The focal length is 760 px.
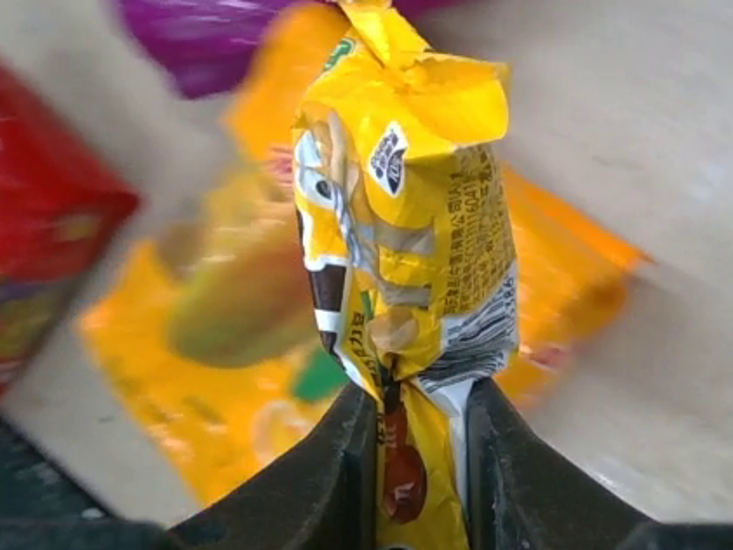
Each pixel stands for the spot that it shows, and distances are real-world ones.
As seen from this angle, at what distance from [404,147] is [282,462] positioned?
44 millimetres

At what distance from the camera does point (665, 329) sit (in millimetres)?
237

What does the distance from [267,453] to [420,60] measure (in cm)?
16.8

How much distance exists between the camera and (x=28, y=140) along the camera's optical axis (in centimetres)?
30.5

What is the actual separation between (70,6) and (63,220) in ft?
0.42

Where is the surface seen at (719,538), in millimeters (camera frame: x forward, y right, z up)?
(32, 16, -12)

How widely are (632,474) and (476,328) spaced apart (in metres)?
0.15

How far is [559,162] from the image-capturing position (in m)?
0.26

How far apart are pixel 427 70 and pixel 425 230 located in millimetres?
23

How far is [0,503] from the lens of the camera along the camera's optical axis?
377 millimetres

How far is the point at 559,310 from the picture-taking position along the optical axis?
7.46 inches

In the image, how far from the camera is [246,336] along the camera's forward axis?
0.824ft

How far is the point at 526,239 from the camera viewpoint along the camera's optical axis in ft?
0.64

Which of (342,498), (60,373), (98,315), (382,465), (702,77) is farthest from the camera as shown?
(60,373)

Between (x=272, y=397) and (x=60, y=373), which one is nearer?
(x=272, y=397)

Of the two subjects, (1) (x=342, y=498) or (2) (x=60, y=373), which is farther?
(2) (x=60, y=373)

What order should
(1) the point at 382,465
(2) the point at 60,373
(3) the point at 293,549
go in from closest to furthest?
(3) the point at 293,549, (1) the point at 382,465, (2) the point at 60,373

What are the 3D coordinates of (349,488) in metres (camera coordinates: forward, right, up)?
(0.091, -0.002, -0.026)

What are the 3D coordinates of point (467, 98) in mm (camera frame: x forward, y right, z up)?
(103, 14, 24)

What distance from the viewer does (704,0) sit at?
9.43 inches

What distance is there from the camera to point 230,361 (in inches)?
10.12

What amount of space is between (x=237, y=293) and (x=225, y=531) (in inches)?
6.91

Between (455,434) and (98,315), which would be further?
(98,315)
